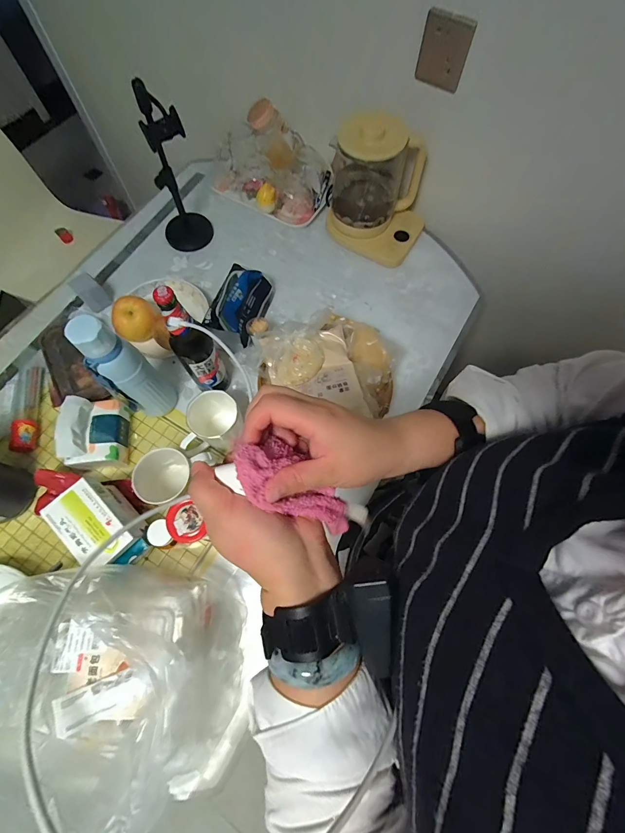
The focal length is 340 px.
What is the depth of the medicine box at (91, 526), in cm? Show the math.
Endpoints: (69, 487), (129, 563)
Physical size ≈ 15.3 cm
Size in pixels = √((129 - 69)² + (563 - 487)²) = 97 px
Depth = focal length · physical size / size in pixels = 340 · 15.3 / 97 = 53.6 cm
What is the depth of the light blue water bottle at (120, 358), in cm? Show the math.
Endpoints: (69, 319), (174, 409)
Physical size ≈ 23.1 cm
Size in pixels = √((174 - 69)² + (409 - 319)²) = 138 px
Depth = focal length · physical size / size in pixels = 340 · 23.1 / 138 = 56.9 cm
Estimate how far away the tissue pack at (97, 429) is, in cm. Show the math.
Endpoints: (54, 433), (130, 433)
Physical size ≈ 13.8 cm
Size in pixels = 130 - 54 = 76 px
Depth = focal length · physical size / size in pixels = 340 · 13.8 / 76 = 61.7 cm
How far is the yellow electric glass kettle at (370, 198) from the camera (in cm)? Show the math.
Endpoints: (386, 112), (371, 260)
Physical size ≈ 31.5 cm
Size in pixels = √((386 - 371)² + (260 - 112)²) = 149 px
Depth = focal length · physical size / size in pixels = 340 · 31.5 / 149 = 71.9 cm
